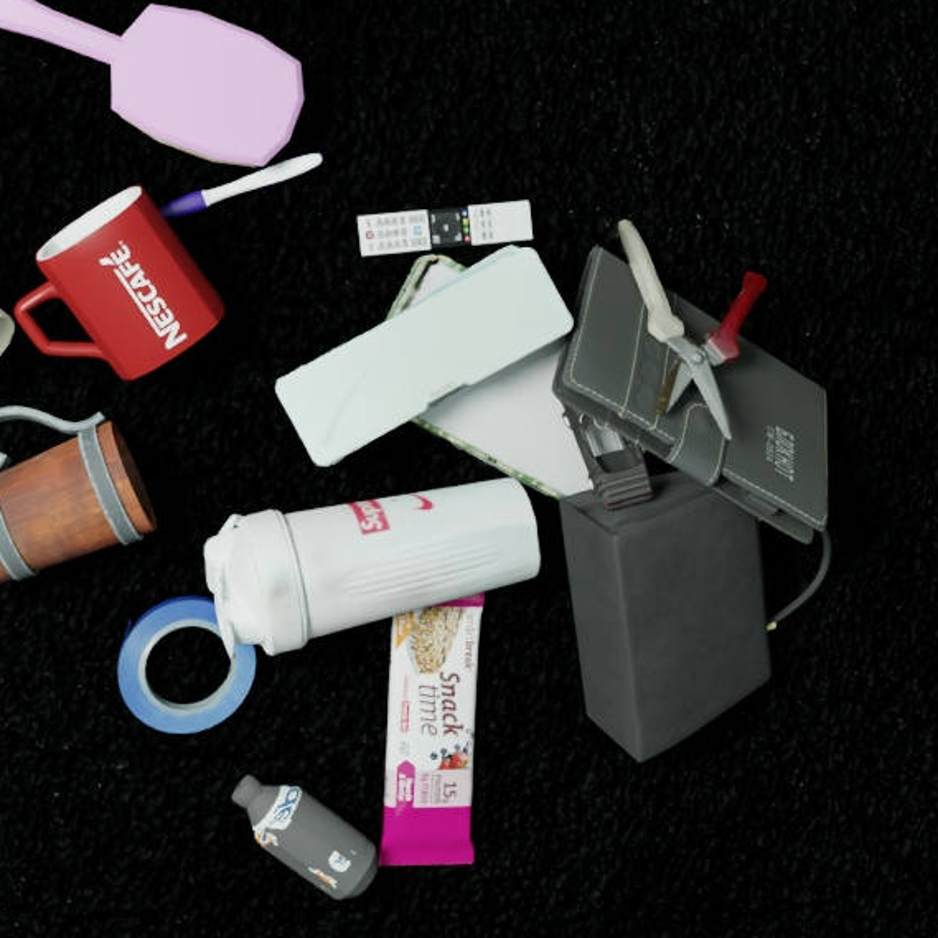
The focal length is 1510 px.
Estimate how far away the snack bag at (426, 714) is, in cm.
107.3
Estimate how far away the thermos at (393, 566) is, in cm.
103.2
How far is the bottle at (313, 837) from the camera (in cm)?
104.2
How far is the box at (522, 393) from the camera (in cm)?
106.7
